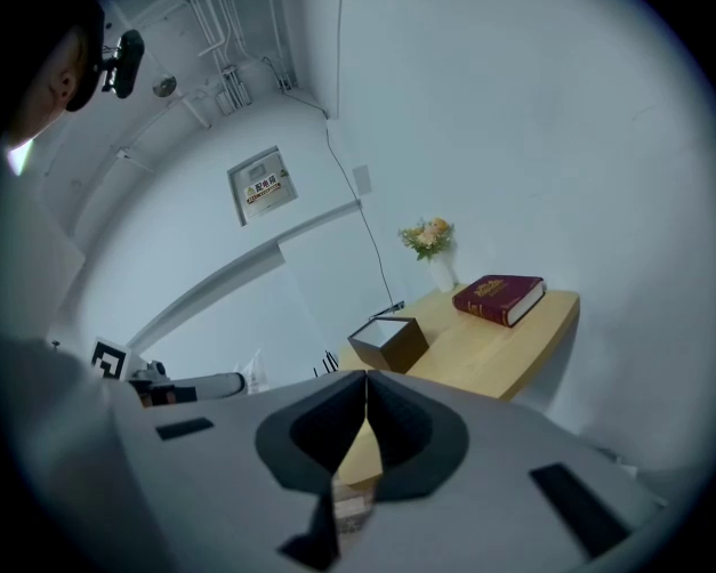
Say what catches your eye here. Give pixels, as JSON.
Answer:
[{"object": "box", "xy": [387, 341]}]

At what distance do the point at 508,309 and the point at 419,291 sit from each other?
2.881 ft

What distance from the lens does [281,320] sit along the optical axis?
1.239m

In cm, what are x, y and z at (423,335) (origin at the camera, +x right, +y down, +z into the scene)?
(16.4, 12.3, 41.0)

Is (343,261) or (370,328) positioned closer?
(370,328)

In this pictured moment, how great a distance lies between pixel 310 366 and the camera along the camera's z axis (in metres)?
1.261

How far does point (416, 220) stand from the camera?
0.798m

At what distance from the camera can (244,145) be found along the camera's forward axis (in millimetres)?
1072

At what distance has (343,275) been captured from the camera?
119.5 cm

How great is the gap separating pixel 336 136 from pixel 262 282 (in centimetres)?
124.2

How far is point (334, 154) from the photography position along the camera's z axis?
1.111 m

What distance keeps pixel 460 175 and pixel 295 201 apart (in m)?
1.039

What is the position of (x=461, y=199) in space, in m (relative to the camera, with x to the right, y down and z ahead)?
(0.334, -0.283, 0.469)

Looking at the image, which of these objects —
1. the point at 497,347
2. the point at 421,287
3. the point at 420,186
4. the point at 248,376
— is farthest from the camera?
the point at 421,287

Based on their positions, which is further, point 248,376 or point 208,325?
point 208,325

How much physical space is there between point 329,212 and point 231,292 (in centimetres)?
98.7

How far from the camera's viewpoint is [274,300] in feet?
4.044

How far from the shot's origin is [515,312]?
0.289m
